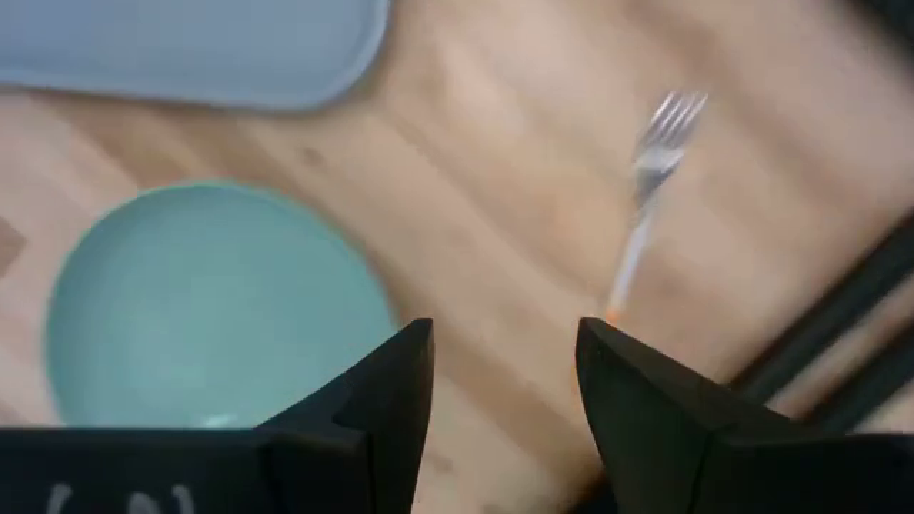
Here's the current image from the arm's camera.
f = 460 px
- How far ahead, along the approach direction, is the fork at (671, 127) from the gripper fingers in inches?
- 8.9 inches
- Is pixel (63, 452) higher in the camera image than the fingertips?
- No
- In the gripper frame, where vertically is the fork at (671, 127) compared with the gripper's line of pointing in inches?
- Up: 1.1 inches
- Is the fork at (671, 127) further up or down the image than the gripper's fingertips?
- Up
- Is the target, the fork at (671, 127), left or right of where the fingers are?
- Right
